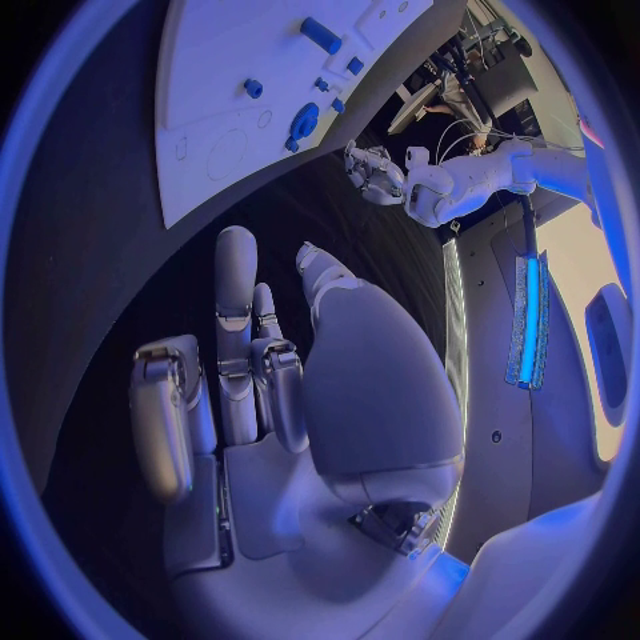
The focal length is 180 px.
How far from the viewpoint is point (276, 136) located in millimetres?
229

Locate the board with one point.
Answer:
[214,120]

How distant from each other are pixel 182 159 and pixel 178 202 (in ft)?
0.165

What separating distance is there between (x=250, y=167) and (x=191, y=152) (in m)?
0.128

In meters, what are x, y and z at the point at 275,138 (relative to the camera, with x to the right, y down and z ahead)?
(-0.063, -0.233, 0.229)

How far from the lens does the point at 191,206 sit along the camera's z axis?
0.613 ft

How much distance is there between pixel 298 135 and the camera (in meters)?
0.252

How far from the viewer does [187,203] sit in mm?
176

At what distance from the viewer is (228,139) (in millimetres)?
157

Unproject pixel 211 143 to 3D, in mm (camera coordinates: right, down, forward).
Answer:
(-112, -153, 140)

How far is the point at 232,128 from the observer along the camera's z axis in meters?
0.148

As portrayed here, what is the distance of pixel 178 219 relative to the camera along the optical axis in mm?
179

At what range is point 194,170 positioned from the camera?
14.8 cm
